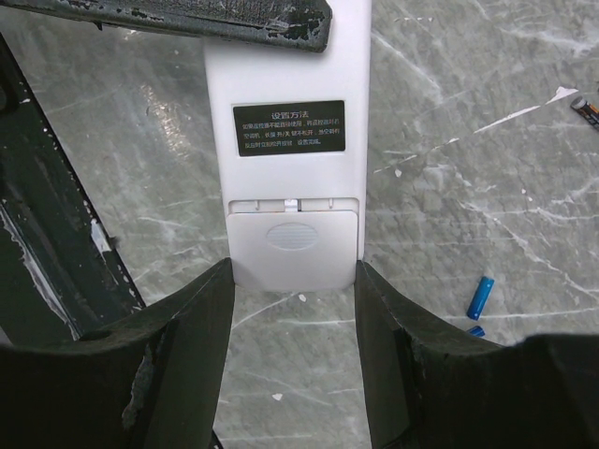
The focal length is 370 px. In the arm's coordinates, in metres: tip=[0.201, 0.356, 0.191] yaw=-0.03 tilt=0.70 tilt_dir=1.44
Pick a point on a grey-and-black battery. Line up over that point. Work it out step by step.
Grey-and-black battery: pixel (578, 105)
Where the gripper would land: (293, 268)
Error right in the image ≈ 0.256 m
Error up in the image ≈ 0.088 m
Image right, in the arm's axes = (cos(yaw), sin(yaw)) = (cos(-0.03), sin(-0.03)) = (1.000, -0.030)
Image up, in the arm's axes = (-sin(yaw), cos(yaw)) = (0.030, 1.000)
Move = error right × image right + error up × image up = 0.256 × (1.000, -0.030) + 0.088 × (0.030, 1.000) = (0.259, 0.080) m
Goal = tip + move = (0.201, 0.356) + (0.259, 0.080) = (0.460, 0.436) m
Length of the move = √(0.259² + 0.080²) = 0.271 m
Lined up before moving (within 0.02 m)? 0.271 ≥ 0.02, so no
